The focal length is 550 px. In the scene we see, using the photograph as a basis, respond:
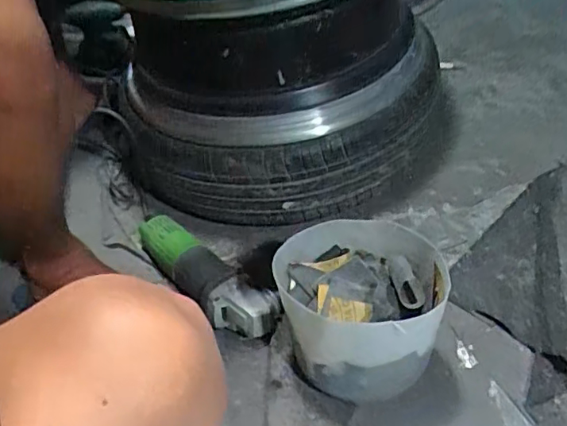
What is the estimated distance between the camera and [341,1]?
61.1cm

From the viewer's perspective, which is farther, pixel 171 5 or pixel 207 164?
pixel 207 164

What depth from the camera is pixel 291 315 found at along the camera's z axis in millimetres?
551

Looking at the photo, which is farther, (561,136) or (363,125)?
(561,136)

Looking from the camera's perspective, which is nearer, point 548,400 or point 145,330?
point 145,330

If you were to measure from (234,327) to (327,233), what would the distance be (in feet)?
0.594

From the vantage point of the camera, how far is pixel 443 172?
84.5cm

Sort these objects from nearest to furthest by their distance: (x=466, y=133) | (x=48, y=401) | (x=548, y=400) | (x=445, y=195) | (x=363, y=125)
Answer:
(x=48, y=401), (x=548, y=400), (x=363, y=125), (x=445, y=195), (x=466, y=133)

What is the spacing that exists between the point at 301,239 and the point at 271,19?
0.814 feet

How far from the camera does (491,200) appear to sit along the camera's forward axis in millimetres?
807

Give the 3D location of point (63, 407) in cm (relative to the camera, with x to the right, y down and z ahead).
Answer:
(-9.1, 8.1, 22.9)

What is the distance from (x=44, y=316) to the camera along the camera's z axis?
26.7 centimetres

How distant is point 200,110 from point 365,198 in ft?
0.877

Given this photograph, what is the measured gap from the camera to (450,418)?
60.6 cm

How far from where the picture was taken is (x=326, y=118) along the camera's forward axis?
73.0 cm

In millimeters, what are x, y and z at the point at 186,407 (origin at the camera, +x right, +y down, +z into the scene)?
(-43, 86, 244)

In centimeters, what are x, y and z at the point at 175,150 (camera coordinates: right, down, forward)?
(-16.1, -9.2, 81.9)

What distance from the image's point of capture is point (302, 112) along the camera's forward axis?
0.726 meters

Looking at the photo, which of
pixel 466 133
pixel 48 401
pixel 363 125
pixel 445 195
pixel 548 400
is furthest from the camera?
pixel 466 133

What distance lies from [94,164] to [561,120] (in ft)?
2.725

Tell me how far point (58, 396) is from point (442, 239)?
62.0 centimetres

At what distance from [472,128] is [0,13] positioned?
0.736 metres

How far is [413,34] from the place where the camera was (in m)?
0.810
